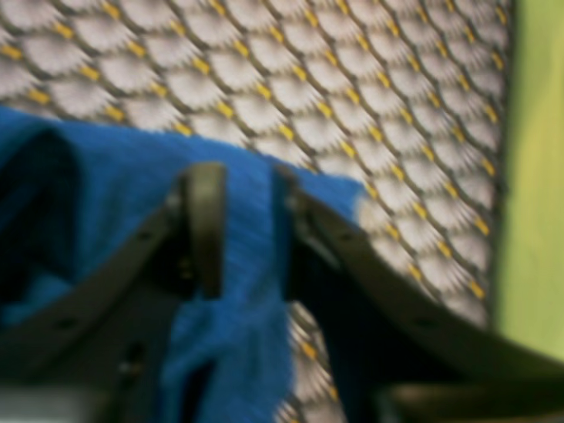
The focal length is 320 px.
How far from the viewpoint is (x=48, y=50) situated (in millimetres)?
156

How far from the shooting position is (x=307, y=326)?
0.177 m

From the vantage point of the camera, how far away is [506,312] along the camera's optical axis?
0.700ft

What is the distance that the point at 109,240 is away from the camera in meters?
0.148

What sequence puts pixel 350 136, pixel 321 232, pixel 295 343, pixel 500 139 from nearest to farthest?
pixel 321 232, pixel 295 343, pixel 350 136, pixel 500 139

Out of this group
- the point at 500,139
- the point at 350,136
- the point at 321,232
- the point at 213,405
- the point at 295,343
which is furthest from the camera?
the point at 500,139

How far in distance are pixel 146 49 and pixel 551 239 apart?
11.16 inches

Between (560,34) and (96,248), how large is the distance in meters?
0.365

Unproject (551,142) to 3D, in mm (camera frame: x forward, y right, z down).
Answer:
(249, 190, -49)

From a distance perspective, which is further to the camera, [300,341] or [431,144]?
[431,144]

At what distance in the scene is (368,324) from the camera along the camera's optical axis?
2.60 inches

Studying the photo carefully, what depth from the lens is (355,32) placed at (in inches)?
8.46

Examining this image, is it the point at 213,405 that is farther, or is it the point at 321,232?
the point at 213,405

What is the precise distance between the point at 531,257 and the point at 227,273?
0.201 metres

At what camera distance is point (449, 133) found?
8.82 inches

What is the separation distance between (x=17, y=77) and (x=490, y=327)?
0.984 feet

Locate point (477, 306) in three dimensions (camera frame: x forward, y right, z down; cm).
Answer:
(20.9, 11.8, 5.8)

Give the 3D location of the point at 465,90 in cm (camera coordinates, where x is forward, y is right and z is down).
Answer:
(23.5, 12.4, -8.3)

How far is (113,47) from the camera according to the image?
6.51 inches

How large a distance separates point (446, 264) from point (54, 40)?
0.256 meters

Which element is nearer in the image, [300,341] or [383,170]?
[300,341]

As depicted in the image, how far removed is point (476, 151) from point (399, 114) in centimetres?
6.0

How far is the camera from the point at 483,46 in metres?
0.247
